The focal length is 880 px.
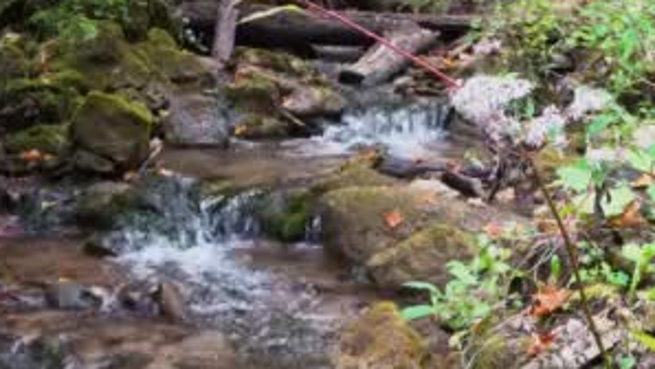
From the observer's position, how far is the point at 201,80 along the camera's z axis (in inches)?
363

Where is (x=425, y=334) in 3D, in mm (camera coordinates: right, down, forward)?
(489, 753, 4346)

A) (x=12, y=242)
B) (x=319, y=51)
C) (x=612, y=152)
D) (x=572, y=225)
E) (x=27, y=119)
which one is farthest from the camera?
(x=319, y=51)

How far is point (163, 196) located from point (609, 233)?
4217mm

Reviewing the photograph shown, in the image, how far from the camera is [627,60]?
546cm

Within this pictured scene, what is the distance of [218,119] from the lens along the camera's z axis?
28.0 ft

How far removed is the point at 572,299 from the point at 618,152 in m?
0.64

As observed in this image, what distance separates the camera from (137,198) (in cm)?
671

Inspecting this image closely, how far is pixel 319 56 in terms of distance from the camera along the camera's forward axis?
36.5ft

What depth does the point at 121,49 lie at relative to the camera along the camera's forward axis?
8.81 m

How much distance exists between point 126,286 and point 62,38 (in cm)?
382

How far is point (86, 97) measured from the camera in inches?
298

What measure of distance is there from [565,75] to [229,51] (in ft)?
14.6

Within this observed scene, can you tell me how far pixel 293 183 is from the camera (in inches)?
283

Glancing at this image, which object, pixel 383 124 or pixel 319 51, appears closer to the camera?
pixel 383 124

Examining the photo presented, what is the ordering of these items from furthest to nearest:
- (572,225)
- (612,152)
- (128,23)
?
(128,23), (572,225), (612,152)

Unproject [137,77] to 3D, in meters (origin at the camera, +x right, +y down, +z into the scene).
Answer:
(-1.78, -1.01, 8.69)

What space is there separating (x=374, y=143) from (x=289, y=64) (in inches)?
84.3

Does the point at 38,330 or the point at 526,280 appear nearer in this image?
the point at 526,280

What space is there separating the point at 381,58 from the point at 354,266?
493 centimetres

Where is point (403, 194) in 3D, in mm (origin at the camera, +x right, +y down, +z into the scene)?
(536, 70, 6156)

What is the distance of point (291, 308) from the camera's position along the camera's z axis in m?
5.44
